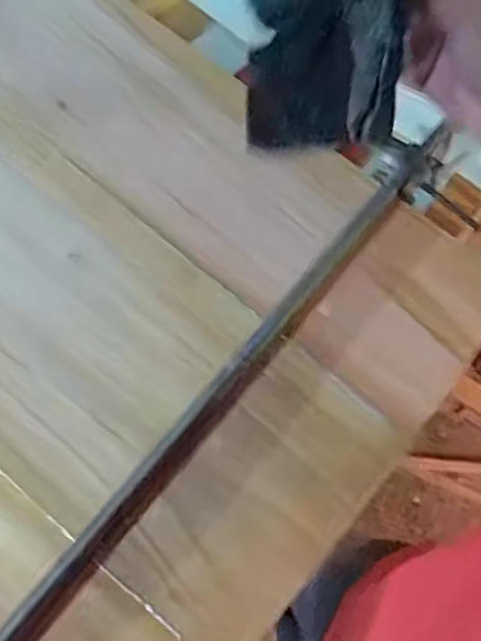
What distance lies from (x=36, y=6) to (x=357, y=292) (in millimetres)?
437

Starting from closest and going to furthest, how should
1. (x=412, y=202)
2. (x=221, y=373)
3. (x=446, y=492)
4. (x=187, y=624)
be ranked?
1. (x=187, y=624)
2. (x=221, y=373)
3. (x=412, y=202)
4. (x=446, y=492)

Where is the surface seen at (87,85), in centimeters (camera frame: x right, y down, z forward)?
(-15.2, -23.3, 67.3)

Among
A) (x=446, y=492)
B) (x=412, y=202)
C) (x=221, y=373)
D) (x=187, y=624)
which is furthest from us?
(x=446, y=492)

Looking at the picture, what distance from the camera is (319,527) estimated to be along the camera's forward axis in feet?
1.91

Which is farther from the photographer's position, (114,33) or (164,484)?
(114,33)

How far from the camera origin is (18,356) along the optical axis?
58.5 centimetres

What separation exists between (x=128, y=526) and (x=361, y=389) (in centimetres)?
23.1

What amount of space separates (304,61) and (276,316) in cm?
28.2

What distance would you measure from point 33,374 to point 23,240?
127 mm

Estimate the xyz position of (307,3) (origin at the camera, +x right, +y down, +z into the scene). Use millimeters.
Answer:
(33, -159, 344)

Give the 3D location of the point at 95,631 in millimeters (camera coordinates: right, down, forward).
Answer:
(-113, 242, 539)

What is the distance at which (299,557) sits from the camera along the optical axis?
572mm

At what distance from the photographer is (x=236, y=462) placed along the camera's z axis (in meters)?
0.59

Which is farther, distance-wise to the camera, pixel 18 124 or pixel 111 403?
pixel 18 124

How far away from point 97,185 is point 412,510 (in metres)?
1.03

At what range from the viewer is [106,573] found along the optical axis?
55.0 centimetres

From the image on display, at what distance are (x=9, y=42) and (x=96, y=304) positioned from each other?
29.5 centimetres

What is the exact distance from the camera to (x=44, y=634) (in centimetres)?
53.4

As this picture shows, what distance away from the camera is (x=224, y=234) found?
0.64 meters

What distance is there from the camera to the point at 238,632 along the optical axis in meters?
0.55

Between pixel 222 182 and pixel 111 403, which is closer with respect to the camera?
pixel 111 403

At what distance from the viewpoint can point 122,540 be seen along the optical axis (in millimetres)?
558
